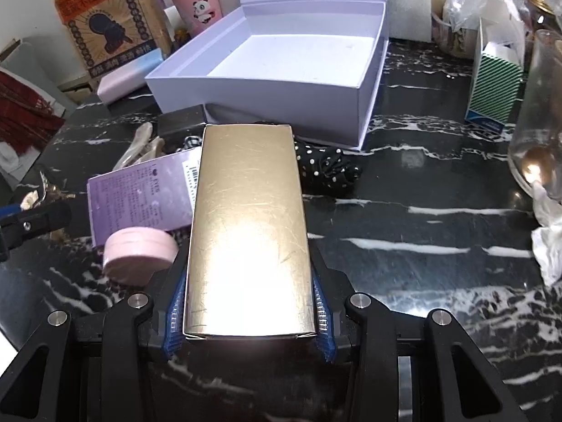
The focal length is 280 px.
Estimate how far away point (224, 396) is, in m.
0.120
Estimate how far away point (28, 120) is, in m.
0.735
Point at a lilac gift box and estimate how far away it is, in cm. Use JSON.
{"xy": [299, 57], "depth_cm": 33.2}
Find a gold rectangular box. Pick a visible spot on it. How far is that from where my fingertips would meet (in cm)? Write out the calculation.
Where the fingertips would meet: at (251, 249), depth ≈ 12.9 cm
Gold rectangular box: at (248, 273), depth ≈ 9.1 cm
Ahead = object depth - fingertip depth = 9.1 - 12.9 = -3.8 cm
Right of the fingertips ≈ -0.1 cm
Down from the fingertips ≈ -0.2 cm
Distance = √(ahead² + right² + down²) = √((-3.8)² + (-0.1)² + (-0.2)²) = 3.8 cm
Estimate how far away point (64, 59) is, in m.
0.894
